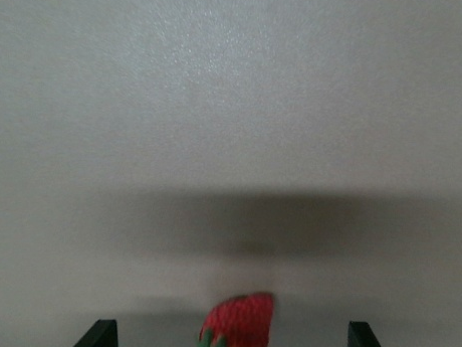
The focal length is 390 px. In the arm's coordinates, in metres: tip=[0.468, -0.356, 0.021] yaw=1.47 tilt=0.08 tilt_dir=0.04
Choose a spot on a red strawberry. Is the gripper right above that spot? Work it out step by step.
Red strawberry: at (233, 334)
Where the gripper would land: (234, 320)
Error right in the picture ≈ -0.001 m
Error up in the picture ≈ -0.004 m
Picture right, in the arm's axes = (cos(yaw), sin(yaw)) = (cos(1.47), sin(1.47)) = (0.101, 0.995)
Picture up, in the arm's axes = (-sin(yaw), cos(yaw)) = (-0.995, 0.101)
Move = error right * picture right + error up * picture up = -0.001 * (0.101, 0.995) + (-0.004) * (-0.995, 0.101) = (0.004, -0.001) m
Target = tip + move = (0.468, -0.356) + (0.004, -0.001) = (0.472, -0.357) m
Distance to move = sqrt(0.004^2 + (-0.001)^2) = 0.004 m
Lined up (within 0.02 m)? 0.004 < 0.02, so yes
